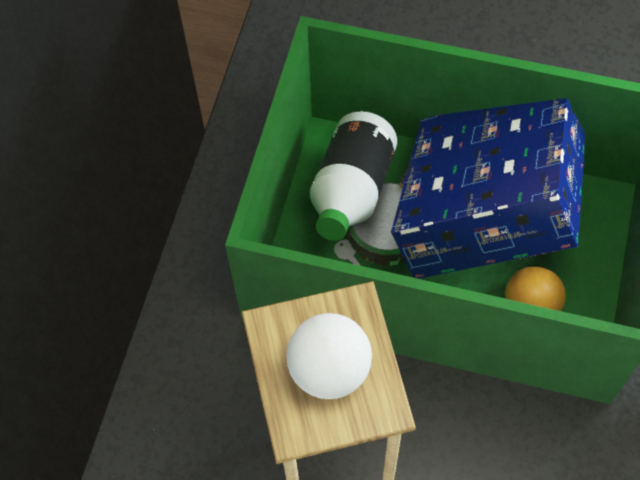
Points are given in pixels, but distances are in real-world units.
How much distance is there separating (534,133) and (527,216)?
0.369 ft

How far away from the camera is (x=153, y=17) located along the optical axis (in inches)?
63.02

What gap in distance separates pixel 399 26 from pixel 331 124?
0.157 meters

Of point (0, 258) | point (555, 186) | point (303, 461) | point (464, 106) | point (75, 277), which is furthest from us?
point (75, 277)

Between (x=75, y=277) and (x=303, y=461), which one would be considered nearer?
(x=303, y=461)

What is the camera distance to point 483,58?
1084 millimetres

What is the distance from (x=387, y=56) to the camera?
43.96 inches

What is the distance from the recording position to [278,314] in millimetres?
817

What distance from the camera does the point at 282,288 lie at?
1056 millimetres

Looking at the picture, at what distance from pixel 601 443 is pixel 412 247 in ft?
0.882

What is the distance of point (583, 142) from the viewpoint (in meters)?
1.131

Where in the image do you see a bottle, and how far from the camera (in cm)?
(352,173), 109.1 cm

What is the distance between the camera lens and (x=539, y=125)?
108.3 cm

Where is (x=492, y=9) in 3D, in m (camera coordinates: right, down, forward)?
(0.203, -0.271, 1.319)

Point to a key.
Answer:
(345, 252)

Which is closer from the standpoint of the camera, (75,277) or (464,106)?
(464,106)

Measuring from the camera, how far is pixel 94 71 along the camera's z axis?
4.656 feet

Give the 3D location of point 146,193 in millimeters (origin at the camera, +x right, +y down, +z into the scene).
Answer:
(-272, -73, 1758)

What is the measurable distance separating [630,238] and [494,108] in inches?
7.66
